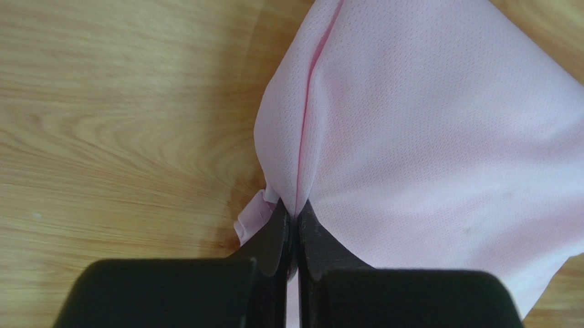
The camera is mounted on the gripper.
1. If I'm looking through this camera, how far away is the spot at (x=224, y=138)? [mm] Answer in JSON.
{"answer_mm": 135}
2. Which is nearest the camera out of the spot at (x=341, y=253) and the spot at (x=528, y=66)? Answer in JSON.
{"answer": "spot at (x=341, y=253)"}
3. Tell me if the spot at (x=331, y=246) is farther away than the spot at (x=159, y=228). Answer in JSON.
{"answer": false}
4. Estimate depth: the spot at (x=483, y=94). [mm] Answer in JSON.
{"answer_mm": 141}
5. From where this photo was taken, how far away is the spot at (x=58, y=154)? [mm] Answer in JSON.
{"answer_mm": 123}
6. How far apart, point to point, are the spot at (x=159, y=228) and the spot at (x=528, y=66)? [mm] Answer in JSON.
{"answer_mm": 198}
